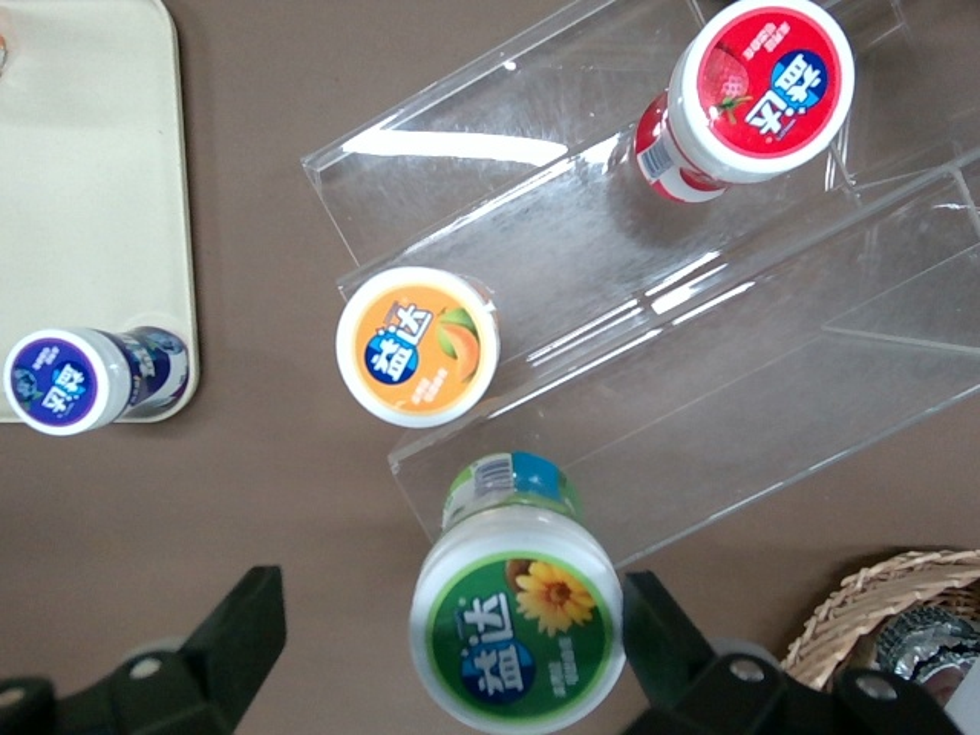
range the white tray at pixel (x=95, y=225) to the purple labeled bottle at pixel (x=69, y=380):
13 cm
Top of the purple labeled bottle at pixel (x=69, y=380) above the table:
8 cm
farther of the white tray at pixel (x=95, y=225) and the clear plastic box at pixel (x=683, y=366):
the white tray
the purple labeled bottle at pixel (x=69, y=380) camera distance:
29 cm
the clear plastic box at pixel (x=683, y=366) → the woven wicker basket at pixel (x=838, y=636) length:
22 cm
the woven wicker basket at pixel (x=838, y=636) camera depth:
33 cm
